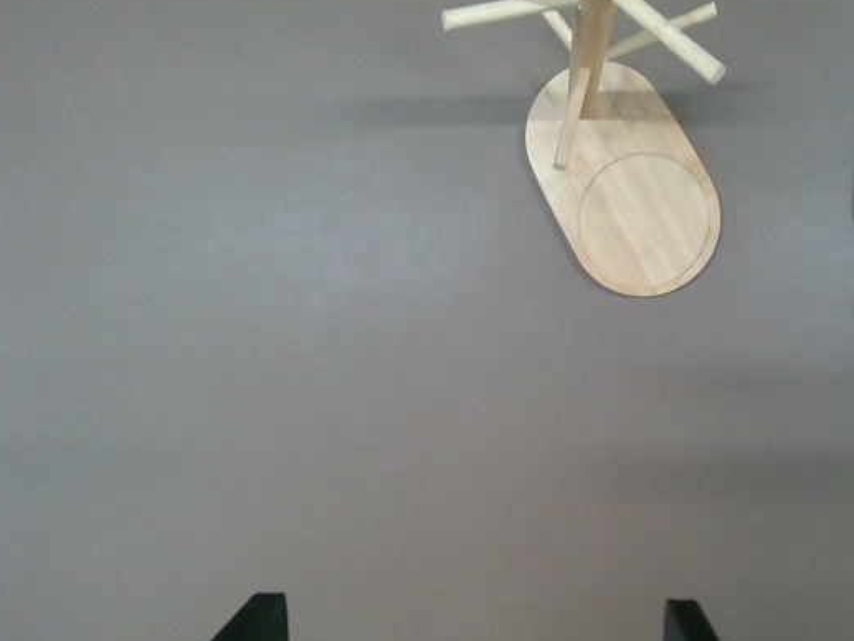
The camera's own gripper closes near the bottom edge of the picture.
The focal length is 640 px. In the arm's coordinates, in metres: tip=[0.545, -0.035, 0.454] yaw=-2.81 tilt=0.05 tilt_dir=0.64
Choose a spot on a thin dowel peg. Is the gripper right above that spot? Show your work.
Thin dowel peg: pixel (697, 58)
Going straight down, the gripper lands at: (531, 406)
Offset right in the image ≈ 0.093 m
Offset up in the image ≈ 0.206 m
Image right, in the arm's axes = (cos(yaw), sin(yaw)) = (cos(-2.81), sin(-2.81)) = (-0.946, -0.326)
Image up, in the arm's axes = (-sin(yaw), cos(yaw)) = (0.326, -0.946)
Move = offset right · image right + offset up · image up = 0.093 · (-0.946, -0.326) + 0.206 · (0.326, -0.946) = (-0.021, -0.225) m
Goal = tip + move = (0.545, -0.035) + (-0.021, -0.225) = (0.524, -0.260) m
Length of the move = √((-0.021)² + (-0.225)²) = 0.226 m
Lined up (within 0.02 m)? 0.226 ≥ 0.02, so no
